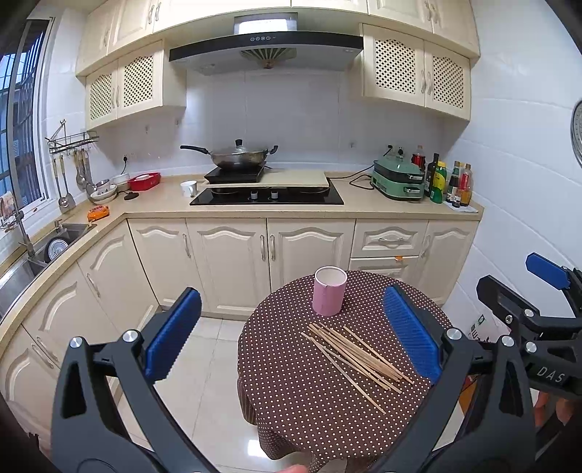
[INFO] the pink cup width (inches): 3.0
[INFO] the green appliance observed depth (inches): 41.1
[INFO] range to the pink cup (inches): 20.8
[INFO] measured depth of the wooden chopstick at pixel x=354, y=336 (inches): 18.9
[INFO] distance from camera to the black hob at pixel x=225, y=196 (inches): 44.2
